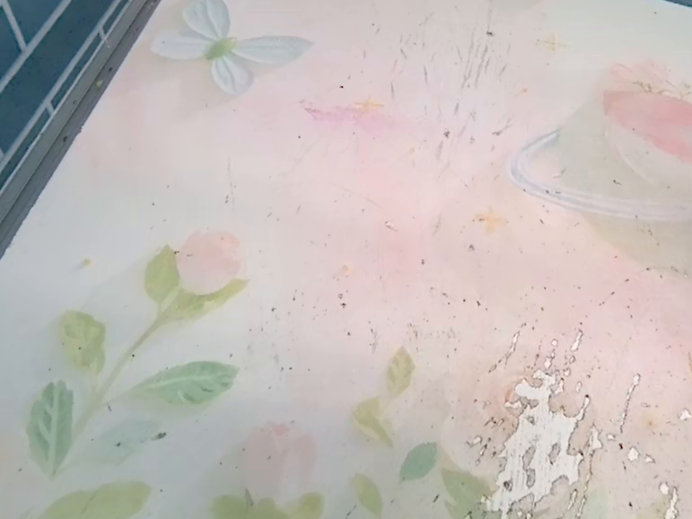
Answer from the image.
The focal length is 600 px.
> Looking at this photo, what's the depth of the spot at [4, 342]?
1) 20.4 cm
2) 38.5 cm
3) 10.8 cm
2) 38.5 cm
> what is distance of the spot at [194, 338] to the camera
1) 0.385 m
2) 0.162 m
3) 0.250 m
1) 0.385 m
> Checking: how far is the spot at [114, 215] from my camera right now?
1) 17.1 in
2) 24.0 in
1) 17.1 in
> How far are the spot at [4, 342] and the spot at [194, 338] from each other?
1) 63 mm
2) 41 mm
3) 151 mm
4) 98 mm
4) 98 mm
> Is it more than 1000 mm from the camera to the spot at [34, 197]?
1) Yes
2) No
2) No
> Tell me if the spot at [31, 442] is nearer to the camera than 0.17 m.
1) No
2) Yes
1) No
